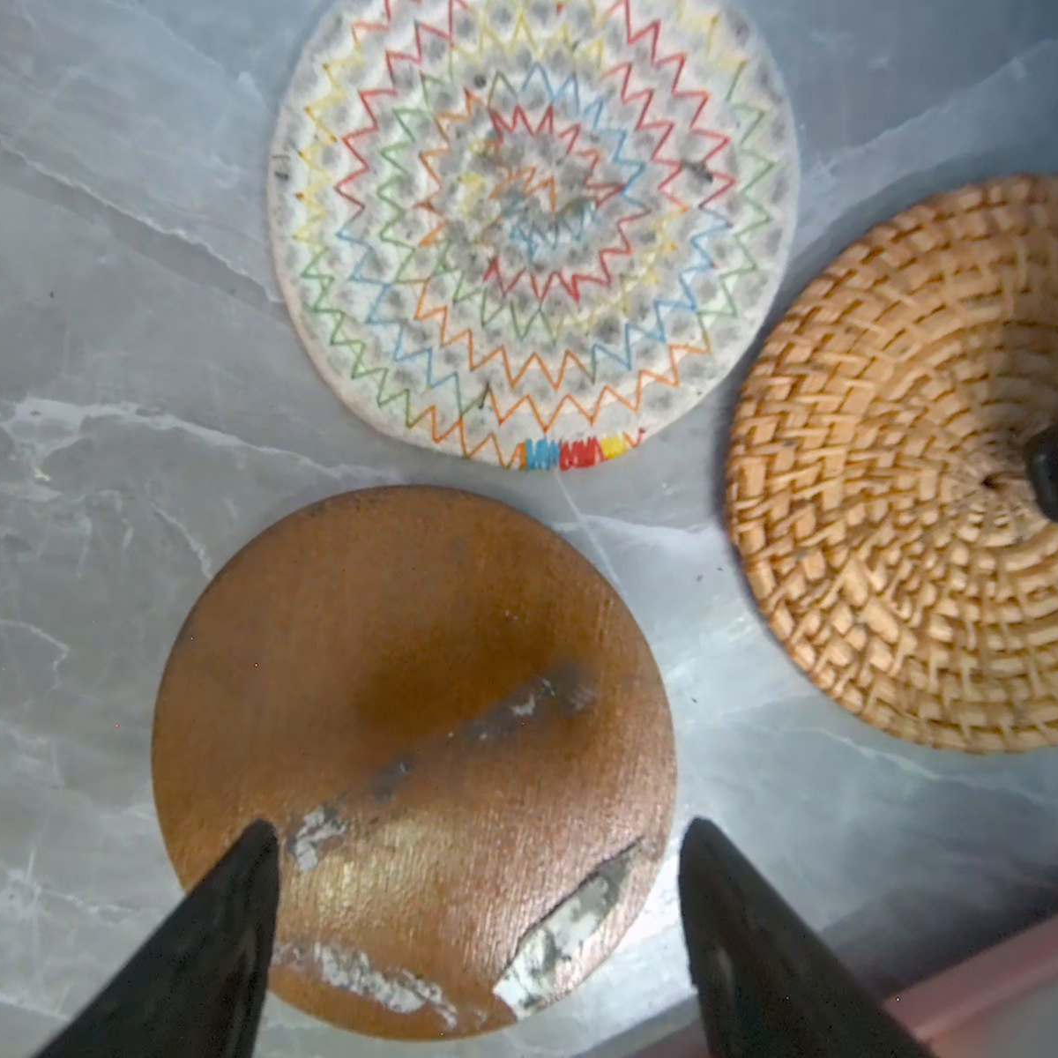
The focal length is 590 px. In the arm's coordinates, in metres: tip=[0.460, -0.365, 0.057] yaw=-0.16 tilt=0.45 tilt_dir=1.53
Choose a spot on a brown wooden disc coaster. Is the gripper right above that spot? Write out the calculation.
Brown wooden disc coaster: pixel (416, 659)
Where the gripper would land: (482, 783)
Gap right in the image ≈ -0.013 m
Gap up in the image ≈ 0.023 m
Image right, in the arm's axes = (cos(yaw), sin(yaw)) = (cos(-0.16), sin(-0.16)) = (0.987, -0.159)
Image up, in the arm's axes = (-sin(yaw), cos(yaw)) = (0.159, 0.987)
Move = gap right * image right + gap up * image up = -0.013 * (0.987, -0.159) + 0.023 * (0.159, 0.987) = (-0.009, 0.025) m
New position = tip + move = (0.460, -0.365) + (-0.009, 0.025) = (0.451, -0.340) m
Length of the move = sqrt((-0.009)^2 + 0.025^2) = 0.027 m
Lined up (within 0.02 m)? 0.027 >= 0.02, so no
